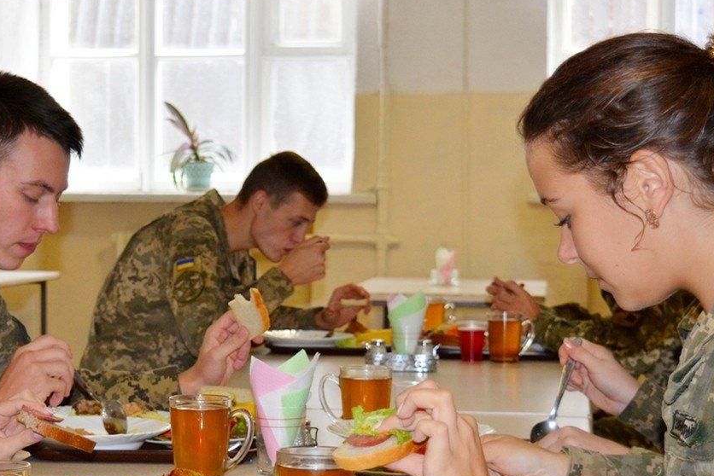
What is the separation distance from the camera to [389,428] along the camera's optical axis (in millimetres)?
1492

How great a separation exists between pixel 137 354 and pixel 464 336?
86 centimetres

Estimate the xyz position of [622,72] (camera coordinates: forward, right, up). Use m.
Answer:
(1.52, 0.28, 0.18)

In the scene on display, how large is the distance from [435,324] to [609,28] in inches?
126

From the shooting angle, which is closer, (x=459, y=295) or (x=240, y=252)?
(x=240, y=252)

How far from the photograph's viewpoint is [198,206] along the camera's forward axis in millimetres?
3866

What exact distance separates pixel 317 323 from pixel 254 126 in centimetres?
307

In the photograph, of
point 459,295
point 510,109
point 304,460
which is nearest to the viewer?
point 304,460

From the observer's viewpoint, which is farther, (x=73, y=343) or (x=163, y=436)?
(x=73, y=343)

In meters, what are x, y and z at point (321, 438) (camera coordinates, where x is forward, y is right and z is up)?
(2.20, -0.06, -0.32)

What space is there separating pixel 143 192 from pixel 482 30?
6.27 feet

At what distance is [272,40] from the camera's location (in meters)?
7.27

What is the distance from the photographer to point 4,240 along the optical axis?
2.62 metres

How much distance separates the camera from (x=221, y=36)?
7.30m

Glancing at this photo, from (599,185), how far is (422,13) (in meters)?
5.54

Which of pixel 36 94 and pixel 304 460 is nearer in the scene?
pixel 304 460

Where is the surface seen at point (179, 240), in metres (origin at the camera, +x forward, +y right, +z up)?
(3.68, -0.48, 0.00)

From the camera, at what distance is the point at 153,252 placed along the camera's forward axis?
3.65m

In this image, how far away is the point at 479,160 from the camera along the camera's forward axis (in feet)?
22.8

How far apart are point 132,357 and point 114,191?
3.76m

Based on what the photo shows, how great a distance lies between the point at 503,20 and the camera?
22.8ft

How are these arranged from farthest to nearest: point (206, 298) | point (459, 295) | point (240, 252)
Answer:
1. point (459, 295)
2. point (240, 252)
3. point (206, 298)

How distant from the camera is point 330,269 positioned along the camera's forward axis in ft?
23.2
